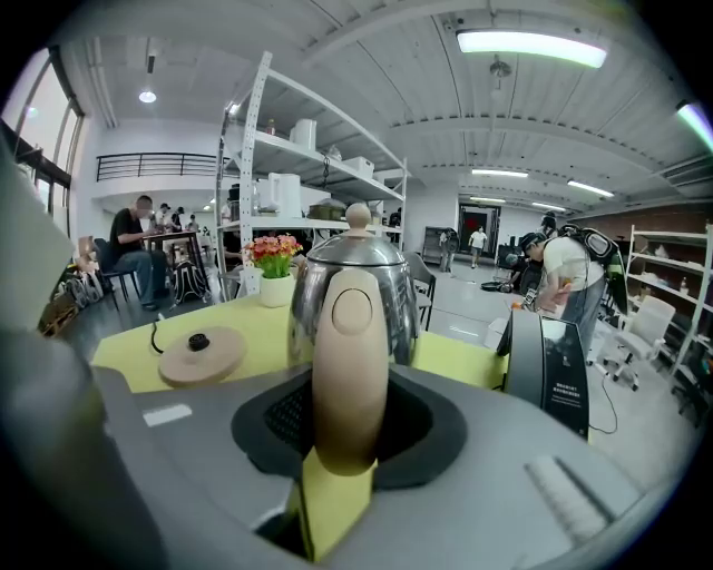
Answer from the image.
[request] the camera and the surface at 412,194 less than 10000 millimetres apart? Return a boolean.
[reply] true
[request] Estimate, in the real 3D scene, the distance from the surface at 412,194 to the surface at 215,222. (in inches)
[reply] ~217 inches
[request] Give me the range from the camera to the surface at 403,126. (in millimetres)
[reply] Roughly 2248 millimetres from the viewpoint.
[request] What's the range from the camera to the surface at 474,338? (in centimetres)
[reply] Around 154 centimetres.
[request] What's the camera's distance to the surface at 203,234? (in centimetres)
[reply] I'd estimate 462 centimetres.
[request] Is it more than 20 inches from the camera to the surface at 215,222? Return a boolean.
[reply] true
